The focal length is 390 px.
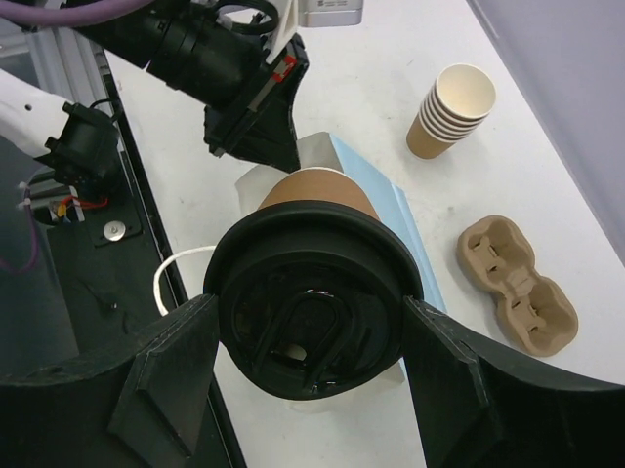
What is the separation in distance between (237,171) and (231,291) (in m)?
0.490

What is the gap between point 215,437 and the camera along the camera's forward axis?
0.492 meters

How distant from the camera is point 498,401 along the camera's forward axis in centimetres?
6.7

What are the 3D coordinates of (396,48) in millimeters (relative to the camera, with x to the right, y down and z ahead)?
(163, -347, 717)

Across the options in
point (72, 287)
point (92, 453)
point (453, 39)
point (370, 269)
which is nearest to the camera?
point (92, 453)

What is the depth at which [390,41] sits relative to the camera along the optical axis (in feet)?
2.360

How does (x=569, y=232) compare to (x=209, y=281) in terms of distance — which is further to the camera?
(x=569, y=232)

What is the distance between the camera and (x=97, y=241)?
533 millimetres

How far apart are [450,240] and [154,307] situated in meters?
0.461

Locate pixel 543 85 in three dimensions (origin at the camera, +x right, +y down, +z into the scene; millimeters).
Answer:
(434, -275, 708)

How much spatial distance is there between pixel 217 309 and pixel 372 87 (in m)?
0.638

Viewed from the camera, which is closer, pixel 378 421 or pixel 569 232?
pixel 378 421

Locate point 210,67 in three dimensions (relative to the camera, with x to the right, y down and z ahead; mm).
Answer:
(-66, -110, 254)

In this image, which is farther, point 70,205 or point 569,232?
point 569,232

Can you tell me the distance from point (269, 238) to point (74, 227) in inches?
20.18

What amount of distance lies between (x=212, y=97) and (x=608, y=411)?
0.276 m

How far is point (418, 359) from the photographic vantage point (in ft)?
0.378

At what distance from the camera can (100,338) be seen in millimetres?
503

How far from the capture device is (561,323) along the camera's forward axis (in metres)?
0.561

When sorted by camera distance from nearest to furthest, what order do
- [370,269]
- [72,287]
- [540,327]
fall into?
[370,269] → [72,287] → [540,327]

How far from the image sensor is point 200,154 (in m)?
0.600

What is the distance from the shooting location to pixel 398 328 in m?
0.140

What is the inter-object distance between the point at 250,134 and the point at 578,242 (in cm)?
62.8
